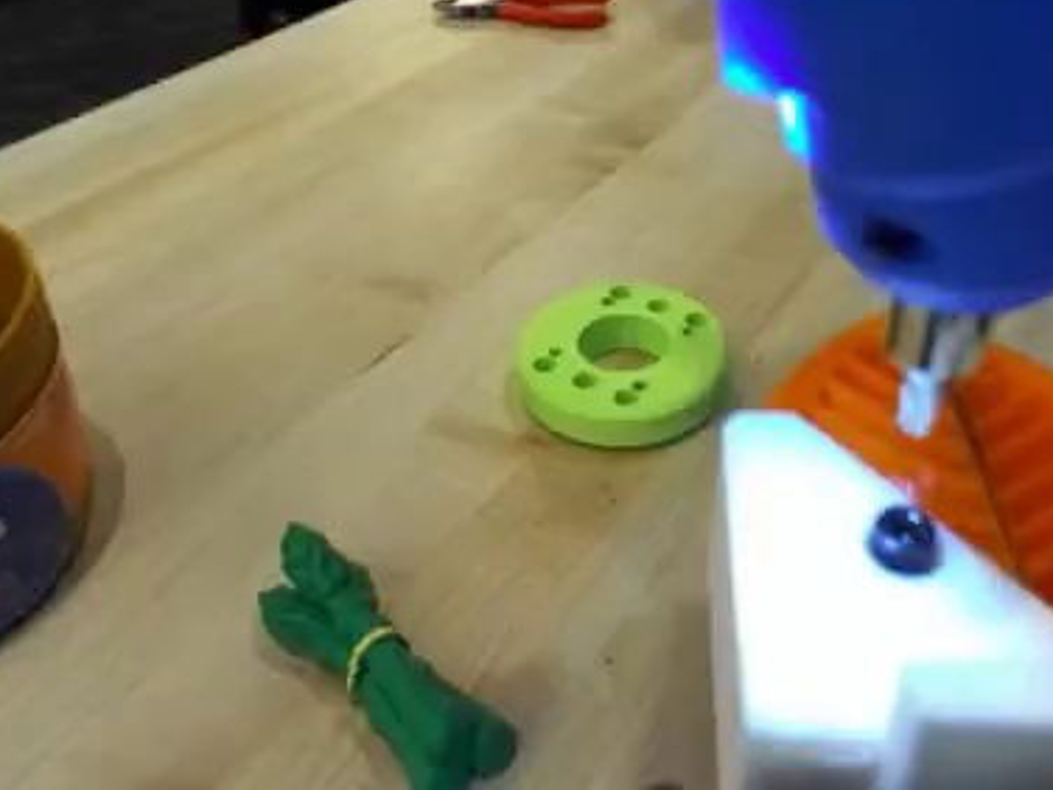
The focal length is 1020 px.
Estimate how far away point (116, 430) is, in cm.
40.6
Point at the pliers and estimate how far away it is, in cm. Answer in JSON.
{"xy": [550, 7], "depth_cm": 77.1}
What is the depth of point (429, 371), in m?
0.437
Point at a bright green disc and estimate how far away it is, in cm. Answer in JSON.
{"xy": [623, 343], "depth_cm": 44.2}
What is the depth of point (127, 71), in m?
2.835
